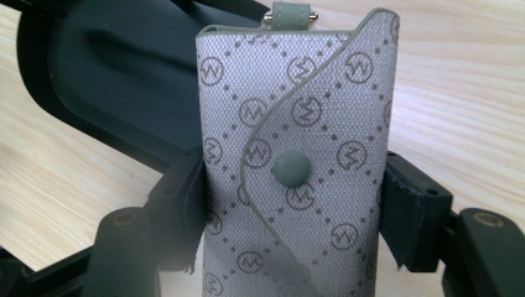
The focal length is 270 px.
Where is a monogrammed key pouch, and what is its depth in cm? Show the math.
Pixel: (297, 154)
Edge pixels: (203, 150), (385, 150)
Apparent size = 385 - 203 = 182 px
Real size ~ 5.3 cm
Distance = focal length * real size / apparent size = 270 * 5.3 / 182 = 7.9 cm
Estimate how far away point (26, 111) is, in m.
0.30
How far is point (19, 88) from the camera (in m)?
0.30
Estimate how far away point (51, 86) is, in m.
0.28
